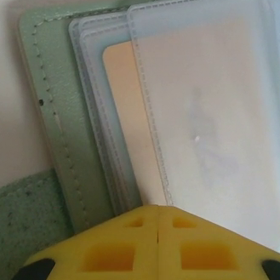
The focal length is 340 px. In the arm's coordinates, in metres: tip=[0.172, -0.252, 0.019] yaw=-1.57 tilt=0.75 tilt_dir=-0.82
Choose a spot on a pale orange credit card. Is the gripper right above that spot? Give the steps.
Pale orange credit card: pixel (122, 115)
Where the gripper would land: (137, 212)
Error right in the picture ~ -0.010 m
Error up in the picture ~ 0.030 m
Picture right, in the arm's axes = (cos(yaw), sin(yaw)) = (cos(-1.57), sin(-1.57)) = (0.001, -1.000)
Picture up, in the arm's axes = (-sin(yaw), cos(yaw)) = (1.000, 0.001)
Move = error right * picture right + error up * picture up = -0.010 * (0.001, -1.000) + 0.030 * (1.000, 0.001) = (0.030, 0.010) m
New position = tip + move = (0.172, -0.252) + (0.030, 0.010) = (0.202, -0.242) m
Length of the move = sqrt(0.030**2 + 0.010**2) = 0.032 m
Lined up (within 0.02 m)? 0.032 >= 0.02, so no
